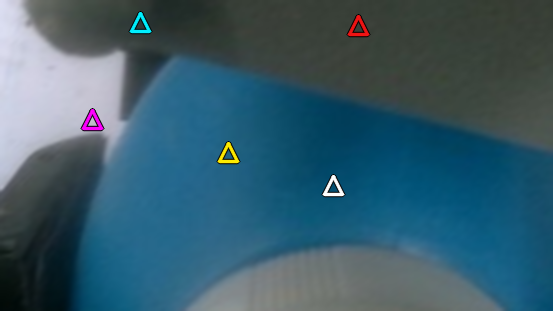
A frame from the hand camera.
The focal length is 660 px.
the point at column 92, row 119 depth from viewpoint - 34.5 cm.
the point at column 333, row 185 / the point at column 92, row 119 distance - 29.3 cm.
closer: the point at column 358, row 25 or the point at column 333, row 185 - The point at column 358, row 25.
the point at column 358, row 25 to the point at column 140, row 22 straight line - 1.7 cm.
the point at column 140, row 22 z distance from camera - 5.1 cm.
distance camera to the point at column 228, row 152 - 7.6 cm.
